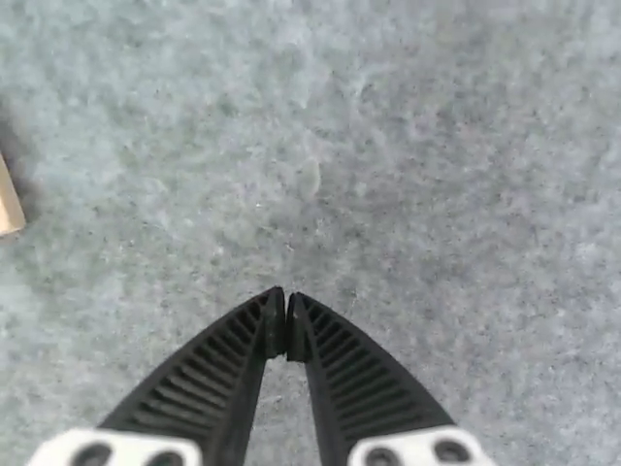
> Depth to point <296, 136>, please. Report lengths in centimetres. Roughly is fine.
15 cm.
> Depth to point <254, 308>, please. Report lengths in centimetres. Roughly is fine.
12 cm.
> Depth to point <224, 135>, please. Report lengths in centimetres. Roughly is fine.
15 cm.
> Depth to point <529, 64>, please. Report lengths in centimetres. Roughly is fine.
15 cm.
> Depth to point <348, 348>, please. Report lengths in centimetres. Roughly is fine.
11 cm.
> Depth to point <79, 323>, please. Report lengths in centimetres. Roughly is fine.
14 cm.
